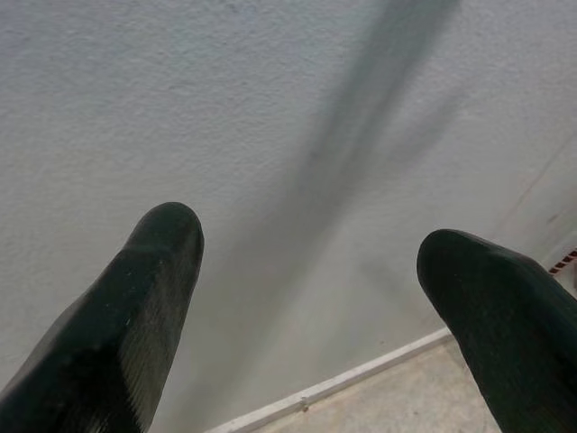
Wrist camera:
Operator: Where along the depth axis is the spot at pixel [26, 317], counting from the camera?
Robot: about 217 mm
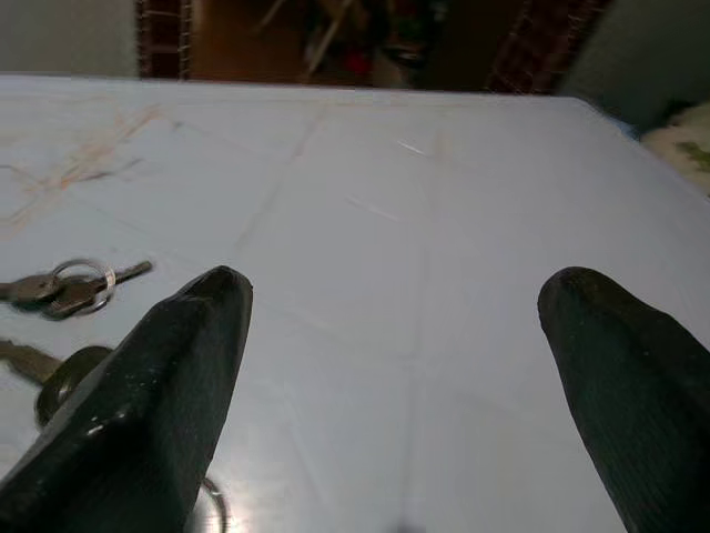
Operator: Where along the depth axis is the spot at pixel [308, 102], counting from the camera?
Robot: about 399 mm
